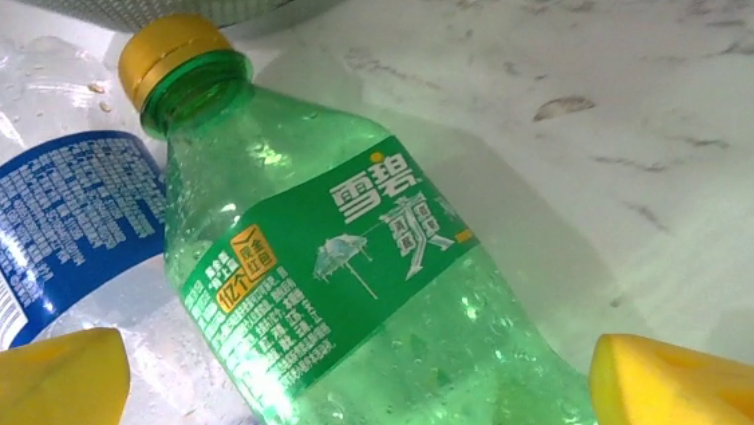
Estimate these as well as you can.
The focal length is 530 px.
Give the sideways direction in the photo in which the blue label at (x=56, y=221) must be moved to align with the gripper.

right

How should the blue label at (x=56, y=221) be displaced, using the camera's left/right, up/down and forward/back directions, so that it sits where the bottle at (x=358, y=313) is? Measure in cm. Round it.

7 cm to the right, then 1 cm down, then 3 cm back

